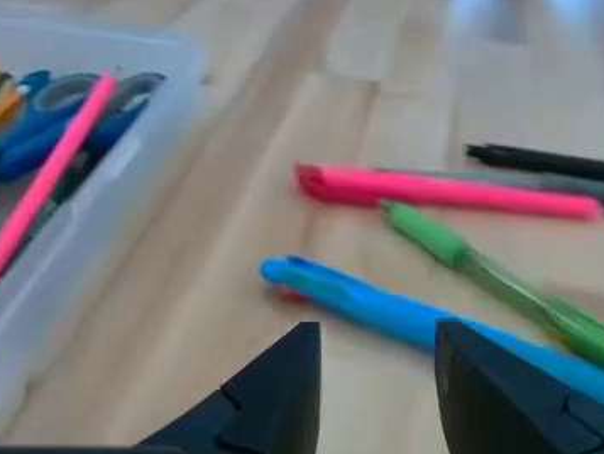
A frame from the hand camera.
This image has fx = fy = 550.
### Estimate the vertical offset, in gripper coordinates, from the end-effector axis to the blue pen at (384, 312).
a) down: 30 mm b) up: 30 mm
a) down: 30 mm

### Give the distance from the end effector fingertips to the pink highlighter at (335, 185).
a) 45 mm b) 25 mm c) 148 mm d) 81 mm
c) 148 mm

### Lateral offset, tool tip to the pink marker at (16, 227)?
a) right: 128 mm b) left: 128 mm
b) left: 128 mm

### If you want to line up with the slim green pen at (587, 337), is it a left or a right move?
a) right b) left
a) right

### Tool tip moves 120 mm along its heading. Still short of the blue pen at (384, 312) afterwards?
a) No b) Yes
a) No

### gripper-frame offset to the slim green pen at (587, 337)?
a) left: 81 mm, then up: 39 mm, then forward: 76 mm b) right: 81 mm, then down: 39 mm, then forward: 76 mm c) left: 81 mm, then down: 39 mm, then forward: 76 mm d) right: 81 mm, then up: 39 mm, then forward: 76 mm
b) right: 81 mm, then down: 39 mm, then forward: 76 mm

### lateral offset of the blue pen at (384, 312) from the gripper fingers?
Right: 9 mm

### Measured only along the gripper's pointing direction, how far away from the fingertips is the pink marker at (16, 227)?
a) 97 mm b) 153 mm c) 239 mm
a) 97 mm

